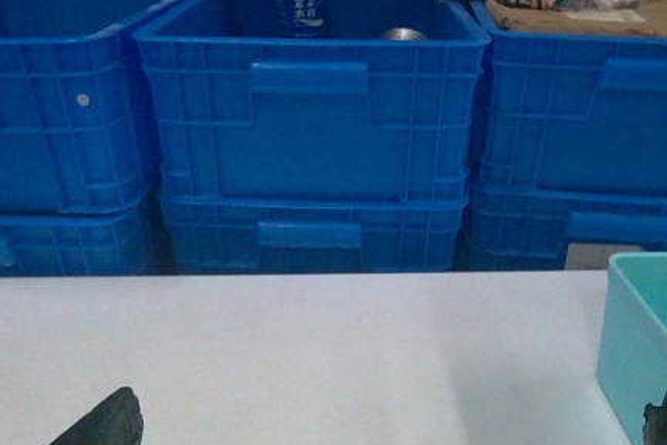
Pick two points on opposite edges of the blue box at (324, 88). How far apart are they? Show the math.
Actual size ≈ 28.9 cm
Edge pixels: (151, 87), (472, 90)
Size in the image = √((472 - 151)² + (90 - 87)²) = 321 px
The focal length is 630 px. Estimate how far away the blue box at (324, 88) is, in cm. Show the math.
Depth = focal length · actual size / size in the image = 630 · 28.9 / 321 = 56.7 cm
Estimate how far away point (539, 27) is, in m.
0.602
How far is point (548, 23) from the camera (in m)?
0.669
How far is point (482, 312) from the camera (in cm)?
54.3
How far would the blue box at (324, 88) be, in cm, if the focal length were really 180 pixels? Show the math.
Depth = focal length · actual size / size in the image = 180 · 28.9 / 321 = 16.2 cm
